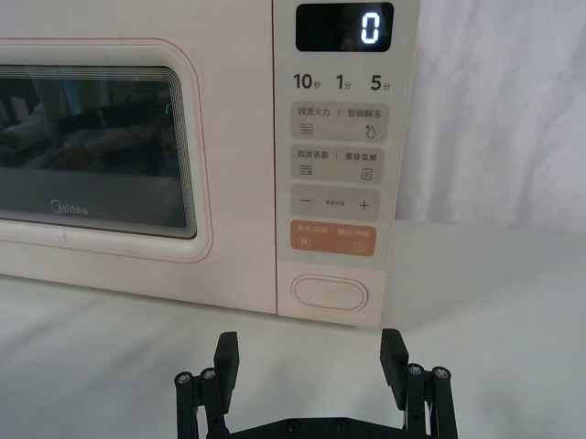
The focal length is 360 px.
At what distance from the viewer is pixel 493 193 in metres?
0.53

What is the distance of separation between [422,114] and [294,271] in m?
0.35

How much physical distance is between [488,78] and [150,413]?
0.53m

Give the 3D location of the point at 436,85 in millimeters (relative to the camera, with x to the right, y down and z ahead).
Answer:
(196, -186, 487)

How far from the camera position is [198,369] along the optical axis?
25.4 centimetres

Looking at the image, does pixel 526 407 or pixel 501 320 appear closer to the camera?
pixel 526 407

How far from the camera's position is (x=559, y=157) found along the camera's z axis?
49.4cm

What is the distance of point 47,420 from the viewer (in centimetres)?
21.9

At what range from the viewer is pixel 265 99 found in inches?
8.66

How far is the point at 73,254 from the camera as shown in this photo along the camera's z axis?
12.11 inches

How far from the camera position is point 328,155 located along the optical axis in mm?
226

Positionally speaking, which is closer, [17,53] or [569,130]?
[17,53]

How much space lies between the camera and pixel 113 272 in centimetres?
30.7

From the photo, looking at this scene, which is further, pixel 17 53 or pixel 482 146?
pixel 482 146

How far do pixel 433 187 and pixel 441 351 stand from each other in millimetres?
327

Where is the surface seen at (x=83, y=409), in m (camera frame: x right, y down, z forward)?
(-0.132, 0.119, 0.225)

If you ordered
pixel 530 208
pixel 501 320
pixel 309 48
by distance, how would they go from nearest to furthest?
pixel 309 48
pixel 501 320
pixel 530 208

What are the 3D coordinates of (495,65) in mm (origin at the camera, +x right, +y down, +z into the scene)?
(264, -203, 464)

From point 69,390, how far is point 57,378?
17 mm

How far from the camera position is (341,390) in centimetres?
24.2

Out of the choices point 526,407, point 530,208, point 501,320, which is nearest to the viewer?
point 526,407

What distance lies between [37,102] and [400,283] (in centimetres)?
34.1

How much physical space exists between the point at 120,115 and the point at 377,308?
231 mm
